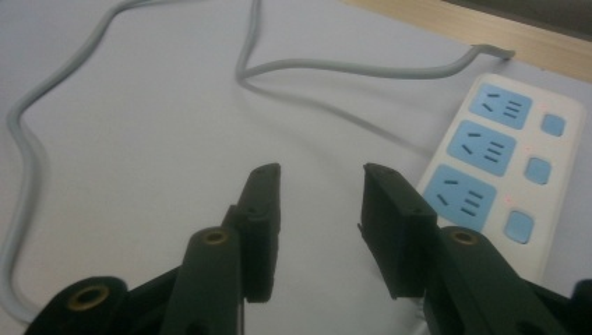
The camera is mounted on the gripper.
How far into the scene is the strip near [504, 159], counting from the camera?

about 18.3 cm

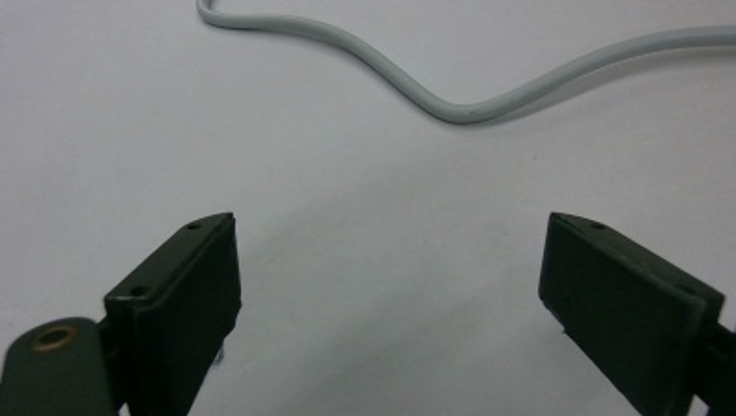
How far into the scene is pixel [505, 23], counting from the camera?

about 19.8 cm

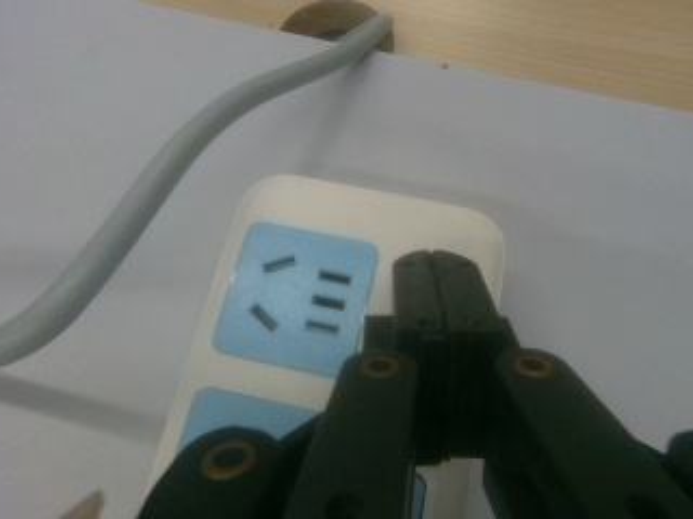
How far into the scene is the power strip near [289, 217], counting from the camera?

about 12.4 cm

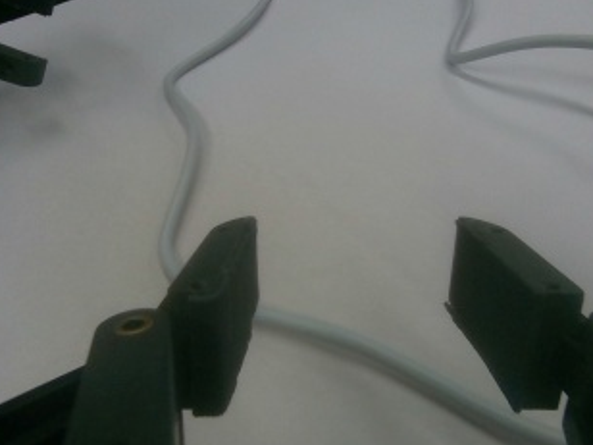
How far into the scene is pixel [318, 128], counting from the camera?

about 26.3 cm

